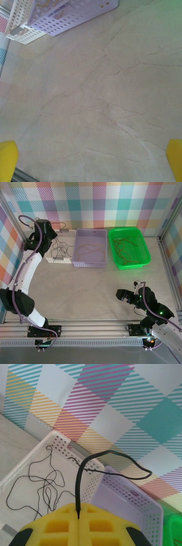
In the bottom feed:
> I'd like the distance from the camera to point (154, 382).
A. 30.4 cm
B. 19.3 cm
A. 30.4 cm
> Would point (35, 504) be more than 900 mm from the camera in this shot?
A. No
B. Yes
A. No
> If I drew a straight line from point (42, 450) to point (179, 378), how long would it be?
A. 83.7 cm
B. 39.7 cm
B. 39.7 cm
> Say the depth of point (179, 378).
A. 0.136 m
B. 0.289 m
B. 0.289 m
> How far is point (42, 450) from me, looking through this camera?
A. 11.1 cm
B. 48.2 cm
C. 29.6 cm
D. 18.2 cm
B. 48.2 cm
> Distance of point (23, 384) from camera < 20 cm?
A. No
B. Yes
A. No
